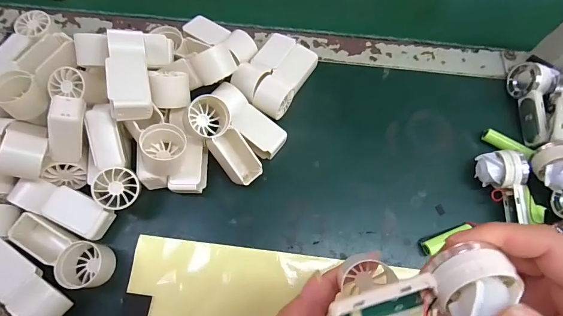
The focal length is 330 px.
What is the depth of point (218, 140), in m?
0.321
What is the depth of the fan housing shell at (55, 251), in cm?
31.2
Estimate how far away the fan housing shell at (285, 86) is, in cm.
37.6
